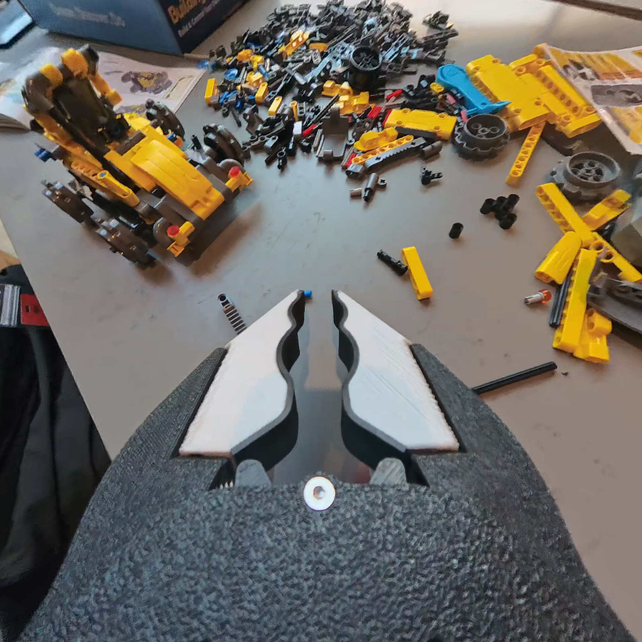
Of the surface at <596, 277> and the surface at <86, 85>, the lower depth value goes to the surface at <596, 277>.
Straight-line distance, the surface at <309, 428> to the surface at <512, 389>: 11.5 cm.
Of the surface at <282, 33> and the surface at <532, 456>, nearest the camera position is the surface at <532, 456>.
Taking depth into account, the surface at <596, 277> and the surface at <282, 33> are 41.9 cm apart.
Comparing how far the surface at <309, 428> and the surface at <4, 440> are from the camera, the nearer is the surface at <309, 428>.
